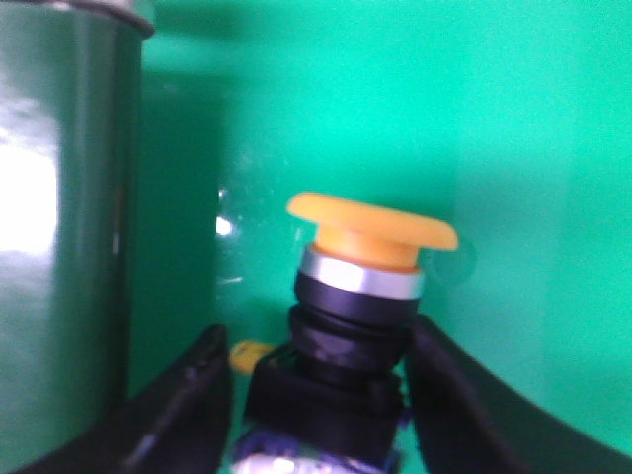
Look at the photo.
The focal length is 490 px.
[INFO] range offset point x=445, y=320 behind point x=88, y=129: 72mm
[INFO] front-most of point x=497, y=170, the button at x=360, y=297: The button at x=360, y=297
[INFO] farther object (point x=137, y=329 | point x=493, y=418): Point x=137, y=329
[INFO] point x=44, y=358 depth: 88mm
